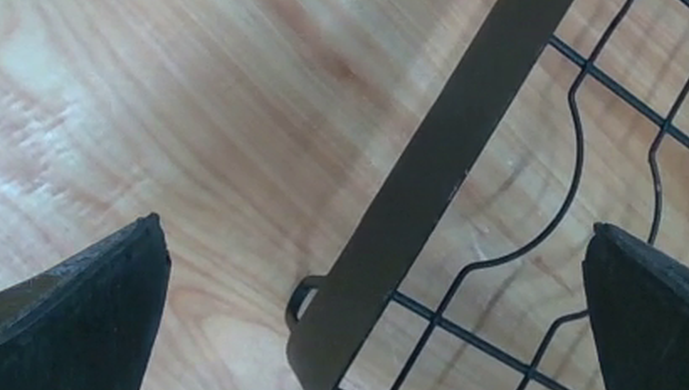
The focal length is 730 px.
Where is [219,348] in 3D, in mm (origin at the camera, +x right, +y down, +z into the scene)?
(-38, 46, 226)

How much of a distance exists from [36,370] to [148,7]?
0.141 meters

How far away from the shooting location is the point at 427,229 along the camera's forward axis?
174 millimetres

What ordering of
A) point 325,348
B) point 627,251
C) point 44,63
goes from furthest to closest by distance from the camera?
point 44,63, point 325,348, point 627,251

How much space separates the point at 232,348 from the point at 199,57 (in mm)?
89

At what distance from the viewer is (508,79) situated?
0.590 feet

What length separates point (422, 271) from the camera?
0.782ft

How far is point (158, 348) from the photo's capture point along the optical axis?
22.2cm

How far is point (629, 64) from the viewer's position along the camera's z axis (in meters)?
0.247

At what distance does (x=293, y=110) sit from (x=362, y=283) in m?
0.065

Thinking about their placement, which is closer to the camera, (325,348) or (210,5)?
(325,348)

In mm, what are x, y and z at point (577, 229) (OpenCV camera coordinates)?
(81, 12, 249)

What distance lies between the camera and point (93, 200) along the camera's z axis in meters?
0.214

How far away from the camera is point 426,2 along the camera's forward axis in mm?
229

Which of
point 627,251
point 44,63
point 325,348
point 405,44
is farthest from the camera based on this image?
point 405,44

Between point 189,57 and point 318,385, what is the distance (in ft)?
0.334

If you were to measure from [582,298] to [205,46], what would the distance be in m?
0.152

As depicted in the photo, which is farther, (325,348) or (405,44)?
(405,44)

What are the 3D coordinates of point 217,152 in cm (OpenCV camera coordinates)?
(-3.8, -1.3, 22.0)

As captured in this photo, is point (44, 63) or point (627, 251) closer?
point (627, 251)

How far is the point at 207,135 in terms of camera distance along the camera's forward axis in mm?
219

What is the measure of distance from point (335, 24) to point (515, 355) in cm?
12.6

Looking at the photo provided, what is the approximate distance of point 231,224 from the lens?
0.223m
